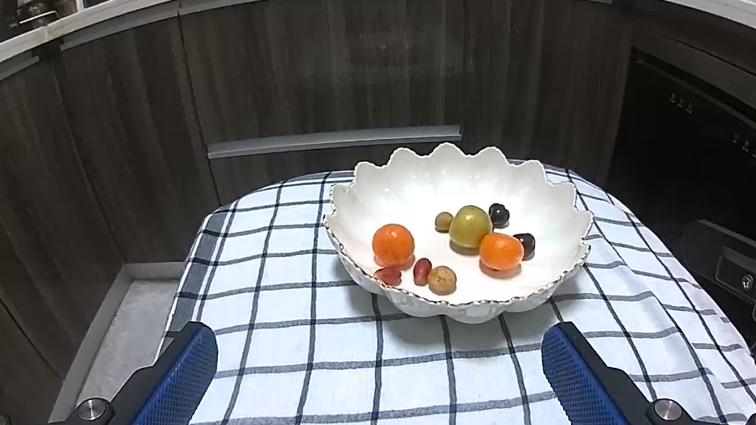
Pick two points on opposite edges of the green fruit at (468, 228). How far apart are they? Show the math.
Physical span ≈ 4.8 cm
Opposite edges: (455, 245), (483, 210)
Apparent span = √((483 − 455)² + (245 − 210)²) = 45 px
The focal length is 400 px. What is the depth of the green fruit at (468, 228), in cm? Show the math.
Depth = focal length × physical span ÷ apparent span = 400 × 4.8 ÷ 45 = 42.7 cm
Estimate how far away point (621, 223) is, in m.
0.46
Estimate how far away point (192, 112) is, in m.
0.81
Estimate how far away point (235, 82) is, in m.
0.78
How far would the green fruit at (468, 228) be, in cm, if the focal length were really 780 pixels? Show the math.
Depth = focal length × physical span ÷ apparent span = 780 × 4.8 ÷ 45 = 83.2 cm
